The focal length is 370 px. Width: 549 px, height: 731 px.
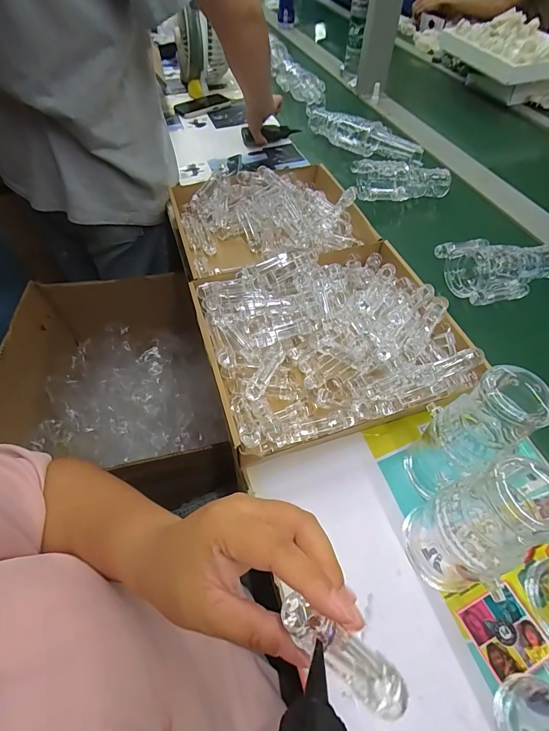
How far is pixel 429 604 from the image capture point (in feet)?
1.142

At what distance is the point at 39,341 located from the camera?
0.758 metres

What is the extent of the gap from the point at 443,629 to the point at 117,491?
12.49 inches

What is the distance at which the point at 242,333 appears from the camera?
0.501m

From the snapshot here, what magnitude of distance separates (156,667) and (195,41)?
1.308 m

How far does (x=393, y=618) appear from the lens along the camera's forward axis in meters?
0.343

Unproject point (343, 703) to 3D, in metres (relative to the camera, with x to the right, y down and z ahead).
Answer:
(0.057, 0.282, 0.309)

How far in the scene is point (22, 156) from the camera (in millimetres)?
647

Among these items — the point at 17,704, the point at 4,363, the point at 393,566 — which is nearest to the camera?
the point at 17,704

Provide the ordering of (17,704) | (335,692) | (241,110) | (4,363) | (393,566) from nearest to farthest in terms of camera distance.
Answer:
(17,704) < (335,692) < (393,566) < (4,363) < (241,110)

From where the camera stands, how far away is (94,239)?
76.0 cm

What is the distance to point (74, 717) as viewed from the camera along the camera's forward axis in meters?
0.195

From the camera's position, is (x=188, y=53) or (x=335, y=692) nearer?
(x=335, y=692)

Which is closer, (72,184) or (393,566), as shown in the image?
(393,566)

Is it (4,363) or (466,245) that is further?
(4,363)

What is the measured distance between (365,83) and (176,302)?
2.936 feet

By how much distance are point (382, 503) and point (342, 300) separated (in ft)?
0.869

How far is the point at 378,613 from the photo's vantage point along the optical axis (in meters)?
0.345

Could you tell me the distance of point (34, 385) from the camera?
2.414 ft

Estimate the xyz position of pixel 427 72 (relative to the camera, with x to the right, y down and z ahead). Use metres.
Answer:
(0.584, -1.117, 1.404)

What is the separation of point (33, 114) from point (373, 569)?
752 millimetres

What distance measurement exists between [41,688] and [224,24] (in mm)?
833

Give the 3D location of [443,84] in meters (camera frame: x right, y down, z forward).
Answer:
(0.630, -1.048, 1.374)
